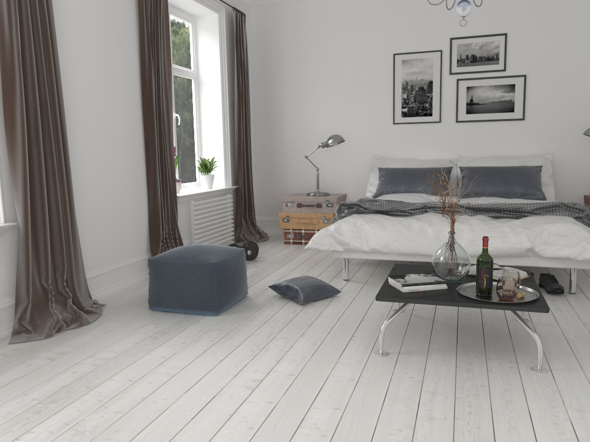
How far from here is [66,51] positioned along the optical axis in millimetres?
3502

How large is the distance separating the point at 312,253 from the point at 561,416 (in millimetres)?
3492

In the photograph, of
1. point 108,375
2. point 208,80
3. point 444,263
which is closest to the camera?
point 108,375

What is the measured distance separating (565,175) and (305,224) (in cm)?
289

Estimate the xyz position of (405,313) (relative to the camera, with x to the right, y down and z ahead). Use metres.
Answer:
(0.72, 0.61, 3.33)

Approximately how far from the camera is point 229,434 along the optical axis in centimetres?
194

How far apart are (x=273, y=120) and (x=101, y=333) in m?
4.07

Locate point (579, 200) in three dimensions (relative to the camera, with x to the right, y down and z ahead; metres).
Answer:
(3.10, -0.22, 5.57)

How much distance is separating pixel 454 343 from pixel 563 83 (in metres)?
3.95

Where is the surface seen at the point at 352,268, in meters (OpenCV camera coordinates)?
(0.52, 0.43, 4.65)

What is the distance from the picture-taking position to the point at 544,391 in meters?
2.24

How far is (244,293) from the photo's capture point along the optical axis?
3.70 m

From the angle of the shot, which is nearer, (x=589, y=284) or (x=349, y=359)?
(x=349, y=359)

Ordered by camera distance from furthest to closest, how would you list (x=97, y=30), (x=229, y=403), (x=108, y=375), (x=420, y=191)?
(x=420, y=191) → (x=97, y=30) → (x=108, y=375) → (x=229, y=403)

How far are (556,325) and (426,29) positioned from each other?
155 inches

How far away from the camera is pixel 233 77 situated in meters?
6.03

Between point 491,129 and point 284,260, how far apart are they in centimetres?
280

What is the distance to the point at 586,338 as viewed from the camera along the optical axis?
2848 mm

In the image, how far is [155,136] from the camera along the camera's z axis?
14.3 ft

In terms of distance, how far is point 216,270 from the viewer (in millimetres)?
3337

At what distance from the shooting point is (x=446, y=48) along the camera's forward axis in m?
5.78

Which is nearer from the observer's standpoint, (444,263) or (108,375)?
(108,375)

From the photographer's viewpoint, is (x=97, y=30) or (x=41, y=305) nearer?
(x=41, y=305)
